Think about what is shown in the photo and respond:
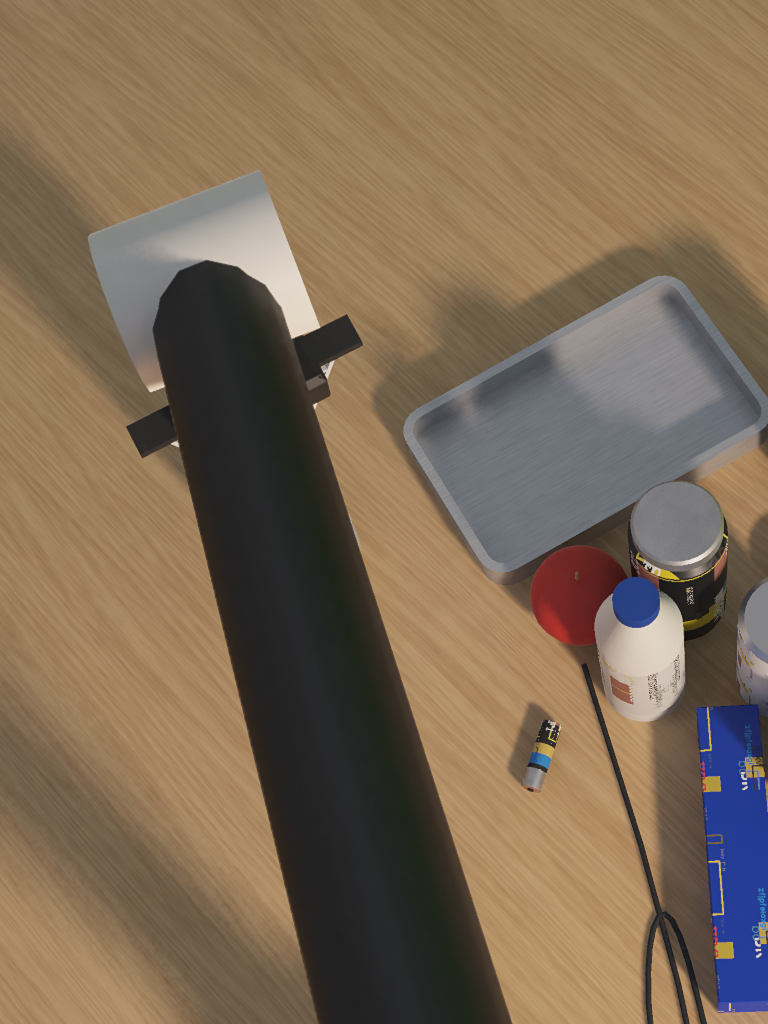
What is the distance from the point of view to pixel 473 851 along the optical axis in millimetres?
1367

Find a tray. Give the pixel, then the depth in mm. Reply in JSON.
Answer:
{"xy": [586, 427], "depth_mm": 1478}

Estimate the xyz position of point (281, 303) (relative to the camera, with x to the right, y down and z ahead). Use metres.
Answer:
(-0.046, -0.093, 0.875)

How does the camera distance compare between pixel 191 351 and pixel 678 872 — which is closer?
pixel 191 351

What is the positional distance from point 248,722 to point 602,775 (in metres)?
0.706

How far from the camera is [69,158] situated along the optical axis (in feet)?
5.426

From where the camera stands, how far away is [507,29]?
1637 mm

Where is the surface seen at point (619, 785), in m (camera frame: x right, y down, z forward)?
(0.164, 0.191, 1.366)

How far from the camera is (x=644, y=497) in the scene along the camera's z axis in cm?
129.2

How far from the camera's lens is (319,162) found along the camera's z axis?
5.294 feet

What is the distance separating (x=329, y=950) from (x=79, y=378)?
100.3 centimetres

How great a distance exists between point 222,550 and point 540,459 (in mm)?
745

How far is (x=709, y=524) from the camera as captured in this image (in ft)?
4.192

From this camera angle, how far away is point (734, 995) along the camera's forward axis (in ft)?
4.148

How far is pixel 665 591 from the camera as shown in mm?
1312

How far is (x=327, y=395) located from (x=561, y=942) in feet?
1.593

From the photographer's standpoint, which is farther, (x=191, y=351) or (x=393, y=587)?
(x=393, y=587)

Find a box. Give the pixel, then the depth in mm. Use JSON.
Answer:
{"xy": [736, 852], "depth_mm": 1300}

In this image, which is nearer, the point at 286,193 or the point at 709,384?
the point at 709,384
